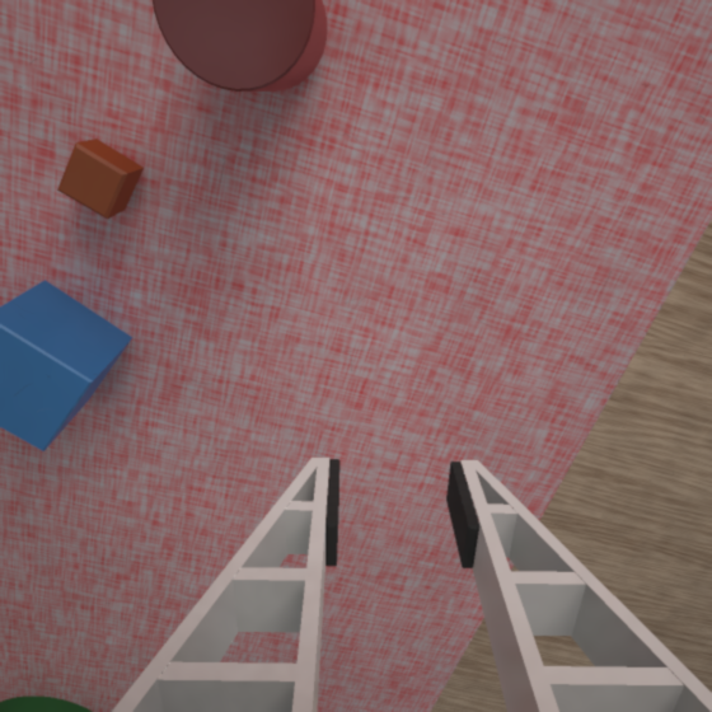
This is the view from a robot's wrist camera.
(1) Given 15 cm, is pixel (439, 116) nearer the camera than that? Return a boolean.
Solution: False
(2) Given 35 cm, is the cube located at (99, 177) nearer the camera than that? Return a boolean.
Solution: True
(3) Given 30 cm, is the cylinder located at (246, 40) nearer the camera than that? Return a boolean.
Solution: True
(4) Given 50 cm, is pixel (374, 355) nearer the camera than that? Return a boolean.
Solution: True
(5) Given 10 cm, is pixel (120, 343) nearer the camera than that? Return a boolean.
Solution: False
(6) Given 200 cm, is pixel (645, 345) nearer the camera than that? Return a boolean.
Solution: True
